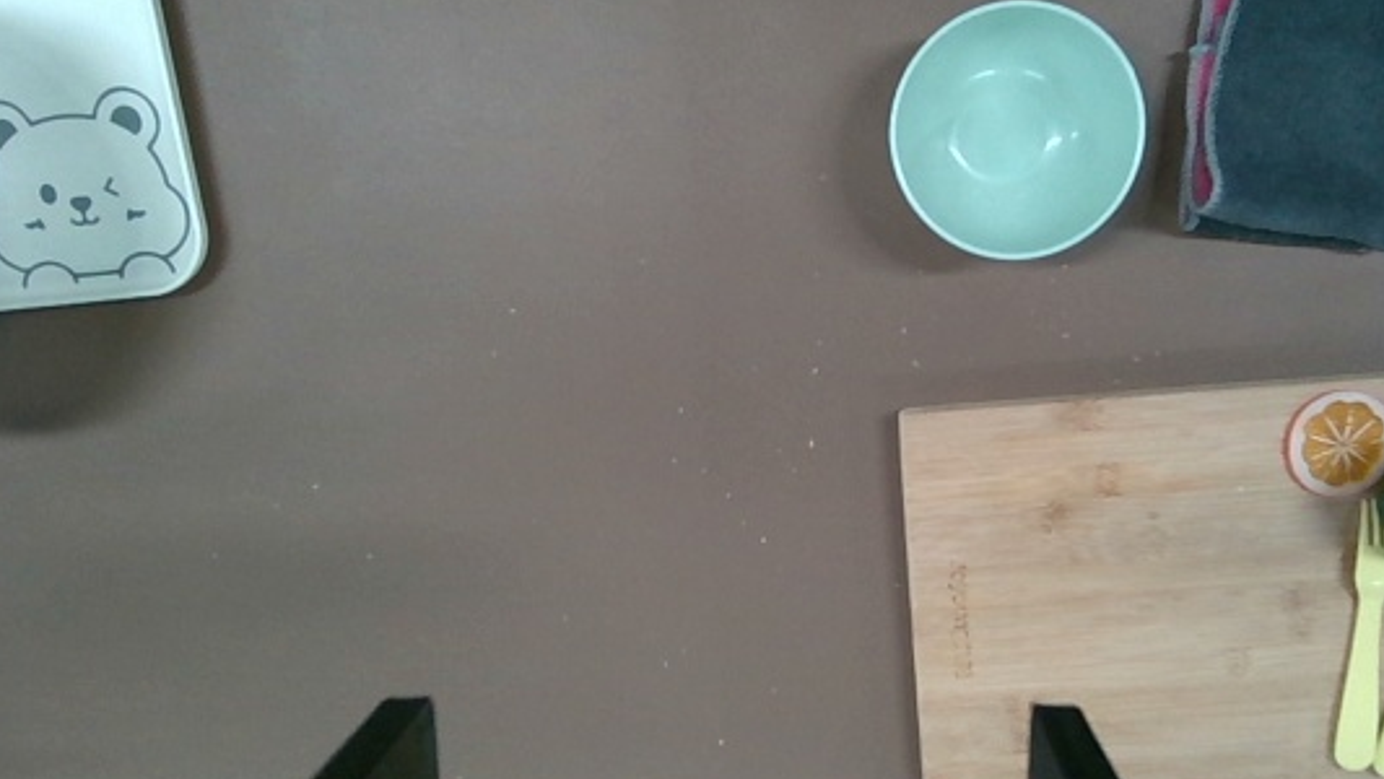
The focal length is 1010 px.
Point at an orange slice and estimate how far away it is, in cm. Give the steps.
Position in the image: (1341, 434)
Edges: (1341, 390), (1341, 494)
Size in the image = 494 - 390 = 104 px
Physical size ~ 5.6 cm
Distance from the camera = focal length * physical size / size in the image = 1010 * 5.6 / 104 = 54.4 cm
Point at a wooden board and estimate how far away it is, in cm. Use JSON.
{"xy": [1123, 559], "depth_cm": 55.0}
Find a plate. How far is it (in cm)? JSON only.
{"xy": [84, 175], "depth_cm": 54.2}
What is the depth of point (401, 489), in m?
0.573
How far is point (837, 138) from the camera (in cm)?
52.9
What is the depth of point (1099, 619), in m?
0.556
